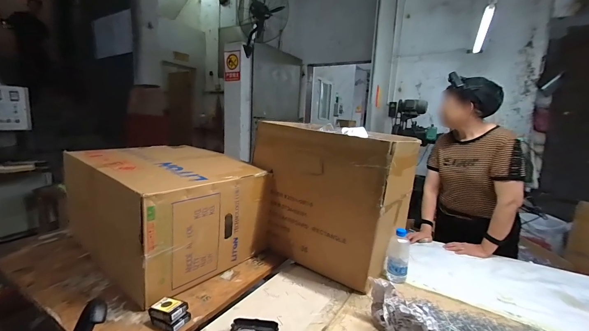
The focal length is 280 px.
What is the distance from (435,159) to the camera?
52.55 inches

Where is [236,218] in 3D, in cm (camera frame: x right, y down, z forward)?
(-18.4, 16.7, 87.6)

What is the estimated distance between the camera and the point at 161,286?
2.317 ft

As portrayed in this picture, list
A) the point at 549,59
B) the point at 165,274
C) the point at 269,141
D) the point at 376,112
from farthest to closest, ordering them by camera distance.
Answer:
the point at 376,112 → the point at 549,59 → the point at 269,141 → the point at 165,274

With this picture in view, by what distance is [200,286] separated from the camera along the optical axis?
80.4 cm

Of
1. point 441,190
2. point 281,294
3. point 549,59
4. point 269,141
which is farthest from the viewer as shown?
point 549,59

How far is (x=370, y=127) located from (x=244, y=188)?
2.195 metres

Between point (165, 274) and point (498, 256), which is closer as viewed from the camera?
point (165, 274)

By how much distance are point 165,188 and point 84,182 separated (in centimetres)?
33.3

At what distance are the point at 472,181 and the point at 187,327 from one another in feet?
3.935

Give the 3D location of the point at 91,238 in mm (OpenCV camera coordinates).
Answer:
(-662, 238, 901)

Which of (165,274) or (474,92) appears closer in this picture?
(165,274)

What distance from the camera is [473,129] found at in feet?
3.831

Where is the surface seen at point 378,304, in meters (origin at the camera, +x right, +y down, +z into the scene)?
(0.219, 0.364, 0.725)

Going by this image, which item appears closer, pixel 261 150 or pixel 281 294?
pixel 281 294

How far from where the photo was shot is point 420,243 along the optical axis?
1209 millimetres

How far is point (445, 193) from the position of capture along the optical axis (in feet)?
4.268

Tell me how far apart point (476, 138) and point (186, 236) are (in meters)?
1.171

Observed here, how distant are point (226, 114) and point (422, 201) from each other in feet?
6.955

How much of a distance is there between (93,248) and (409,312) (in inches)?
37.25

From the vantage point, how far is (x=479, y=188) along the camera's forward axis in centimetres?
117.9

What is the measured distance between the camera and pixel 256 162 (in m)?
1.039

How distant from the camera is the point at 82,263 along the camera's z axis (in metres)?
0.893
